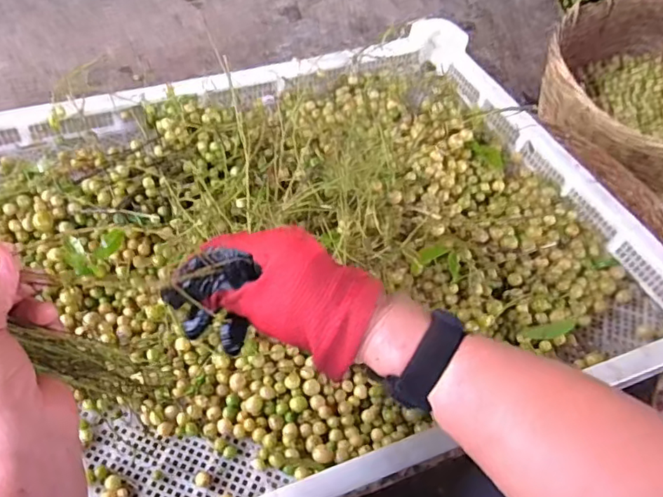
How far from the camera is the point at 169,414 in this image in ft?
1.559

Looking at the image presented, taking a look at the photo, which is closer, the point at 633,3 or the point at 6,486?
the point at 6,486

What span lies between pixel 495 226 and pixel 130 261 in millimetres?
425

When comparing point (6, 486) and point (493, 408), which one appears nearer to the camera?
point (6, 486)

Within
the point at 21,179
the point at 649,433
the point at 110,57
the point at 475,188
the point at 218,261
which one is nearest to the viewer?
the point at 649,433

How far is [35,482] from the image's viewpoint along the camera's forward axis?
0.230m

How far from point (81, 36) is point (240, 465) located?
4.431 feet

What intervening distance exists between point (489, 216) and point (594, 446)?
16.70 inches

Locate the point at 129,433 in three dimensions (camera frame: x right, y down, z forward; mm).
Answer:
(-188, 172, 465)

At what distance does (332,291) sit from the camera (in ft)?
1.133

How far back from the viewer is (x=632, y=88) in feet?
5.387

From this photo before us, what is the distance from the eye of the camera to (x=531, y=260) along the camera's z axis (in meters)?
0.655

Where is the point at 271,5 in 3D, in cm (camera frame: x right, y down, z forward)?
(-18.5, -67.2, 166.0)

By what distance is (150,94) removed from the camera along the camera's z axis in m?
0.693

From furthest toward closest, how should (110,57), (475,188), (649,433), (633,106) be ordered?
1. (633,106)
2. (110,57)
3. (475,188)
4. (649,433)

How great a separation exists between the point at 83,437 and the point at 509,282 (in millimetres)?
476

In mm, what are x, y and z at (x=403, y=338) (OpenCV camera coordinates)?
(43, 58, 341)

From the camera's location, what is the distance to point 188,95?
0.758m

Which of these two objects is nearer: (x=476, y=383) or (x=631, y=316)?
(x=476, y=383)

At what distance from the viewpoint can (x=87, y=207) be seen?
60.0 cm

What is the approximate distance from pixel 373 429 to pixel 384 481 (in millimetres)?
49

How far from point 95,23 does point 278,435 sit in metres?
1.384

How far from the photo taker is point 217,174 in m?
0.663
